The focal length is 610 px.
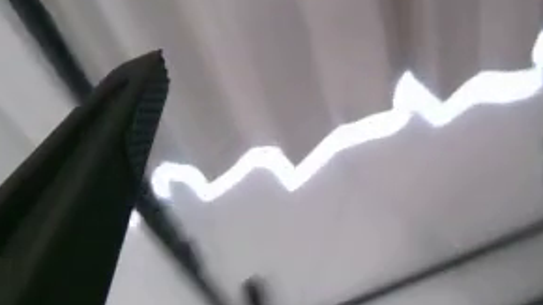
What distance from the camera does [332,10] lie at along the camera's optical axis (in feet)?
3.839

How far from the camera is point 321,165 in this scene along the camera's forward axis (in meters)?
1.410

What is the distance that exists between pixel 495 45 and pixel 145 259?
0.912 meters

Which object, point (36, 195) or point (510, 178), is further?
point (510, 178)

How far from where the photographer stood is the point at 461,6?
123.0cm

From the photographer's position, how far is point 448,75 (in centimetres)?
137.4

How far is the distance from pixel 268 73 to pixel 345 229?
36.9 centimetres

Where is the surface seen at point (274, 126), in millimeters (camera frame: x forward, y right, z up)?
(1367, 12, 59)

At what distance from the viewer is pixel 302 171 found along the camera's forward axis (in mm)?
1409

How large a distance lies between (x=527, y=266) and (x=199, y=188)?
73.2 cm

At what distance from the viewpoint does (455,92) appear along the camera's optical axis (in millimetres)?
1411

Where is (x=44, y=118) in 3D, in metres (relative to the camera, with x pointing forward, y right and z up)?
(1.184, -0.414, 0.065)

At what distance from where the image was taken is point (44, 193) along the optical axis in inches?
7.86

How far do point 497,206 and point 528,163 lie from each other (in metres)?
0.133

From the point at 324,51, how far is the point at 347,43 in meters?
0.050

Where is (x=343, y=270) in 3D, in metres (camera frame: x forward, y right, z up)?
(1.258, 0.152, -0.239)

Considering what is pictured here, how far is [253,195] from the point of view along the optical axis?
4.599 ft

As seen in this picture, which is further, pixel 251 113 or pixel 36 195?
pixel 251 113

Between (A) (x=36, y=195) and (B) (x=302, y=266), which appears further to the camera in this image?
(B) (x=302, y=266)

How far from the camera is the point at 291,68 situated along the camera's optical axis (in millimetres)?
1261

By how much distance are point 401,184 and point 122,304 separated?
0.631 m
